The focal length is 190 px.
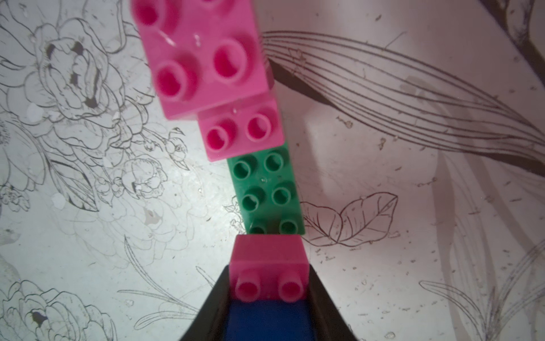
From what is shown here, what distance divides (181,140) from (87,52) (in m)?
0.072

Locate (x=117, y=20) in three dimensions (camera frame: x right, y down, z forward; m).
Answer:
(-0.085, -0.076, 0.107)

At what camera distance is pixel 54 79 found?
11.9cm

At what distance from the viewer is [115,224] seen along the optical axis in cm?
13.6

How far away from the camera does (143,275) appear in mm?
143

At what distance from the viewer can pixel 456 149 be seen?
0.334 ft

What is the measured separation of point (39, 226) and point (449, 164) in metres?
0.276

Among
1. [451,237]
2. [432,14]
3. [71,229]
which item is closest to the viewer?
[432,14]

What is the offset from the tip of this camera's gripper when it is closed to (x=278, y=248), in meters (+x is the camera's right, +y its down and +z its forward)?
(0.004, -0.019, -0.016)

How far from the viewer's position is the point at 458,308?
0.121 metres

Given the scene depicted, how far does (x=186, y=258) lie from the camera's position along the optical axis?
0.444 feet

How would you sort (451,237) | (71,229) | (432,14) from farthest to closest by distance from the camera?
1. (71,229)
2. (451,237)
3. (432,14)

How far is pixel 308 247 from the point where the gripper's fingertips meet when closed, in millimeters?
38

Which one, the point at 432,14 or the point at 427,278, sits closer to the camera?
the point at 432,14

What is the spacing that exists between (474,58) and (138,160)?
0.627 ft

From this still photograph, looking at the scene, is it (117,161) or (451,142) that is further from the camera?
(117,161)

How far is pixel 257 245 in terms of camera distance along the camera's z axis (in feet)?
0.263

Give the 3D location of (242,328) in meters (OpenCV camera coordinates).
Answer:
(-0.008, 0.050, 0.064)

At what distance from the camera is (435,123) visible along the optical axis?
0.329ft

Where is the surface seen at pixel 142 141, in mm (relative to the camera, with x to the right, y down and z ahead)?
(-79, -15, 121)

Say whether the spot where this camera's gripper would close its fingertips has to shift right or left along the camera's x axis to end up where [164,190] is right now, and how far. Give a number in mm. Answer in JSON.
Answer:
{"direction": "left", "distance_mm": 69}

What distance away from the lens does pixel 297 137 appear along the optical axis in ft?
0.358

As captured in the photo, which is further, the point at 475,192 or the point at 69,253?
the point at 69,253

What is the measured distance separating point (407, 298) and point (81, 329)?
25.5cm

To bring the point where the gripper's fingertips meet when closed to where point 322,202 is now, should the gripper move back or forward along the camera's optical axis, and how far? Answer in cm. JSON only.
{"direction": "forward", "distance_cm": 2.1}
